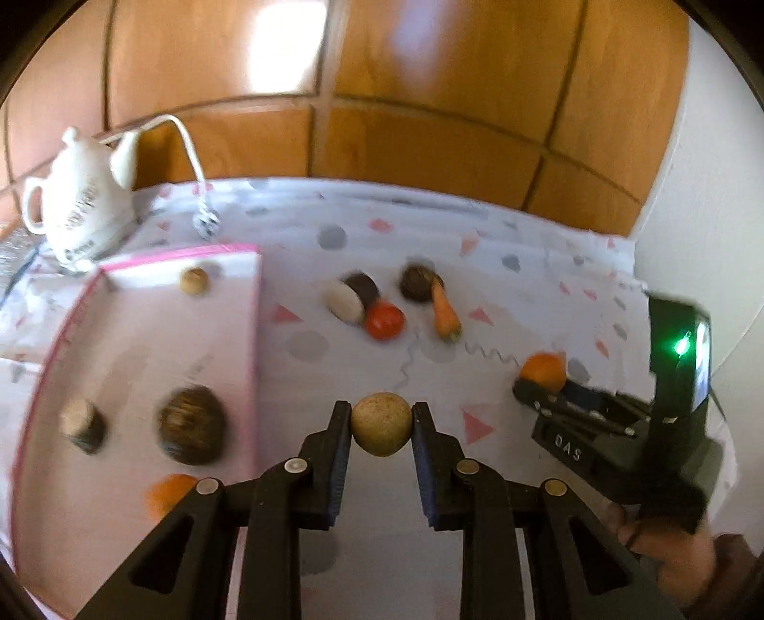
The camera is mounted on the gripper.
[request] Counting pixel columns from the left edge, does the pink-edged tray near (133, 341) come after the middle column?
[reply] no
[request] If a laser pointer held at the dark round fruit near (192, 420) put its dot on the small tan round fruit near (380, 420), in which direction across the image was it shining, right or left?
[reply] right
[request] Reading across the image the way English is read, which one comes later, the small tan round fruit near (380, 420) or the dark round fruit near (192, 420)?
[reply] the small tan round fruit
